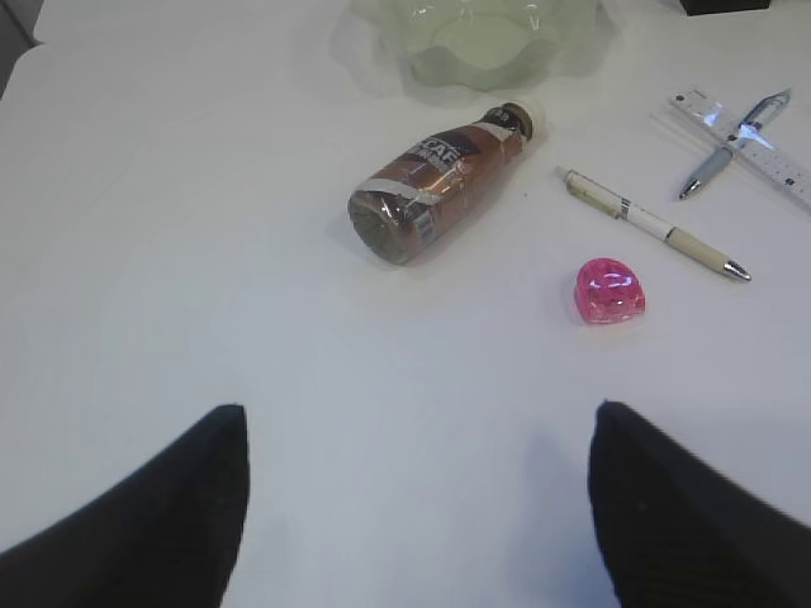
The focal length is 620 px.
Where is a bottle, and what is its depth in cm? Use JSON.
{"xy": [407, 205], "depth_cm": 38.7}
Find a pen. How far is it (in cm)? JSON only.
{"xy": [581, 186], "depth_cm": 44.5}
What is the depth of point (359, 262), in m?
0.434
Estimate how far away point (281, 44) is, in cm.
60.1
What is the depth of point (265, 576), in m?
0.319
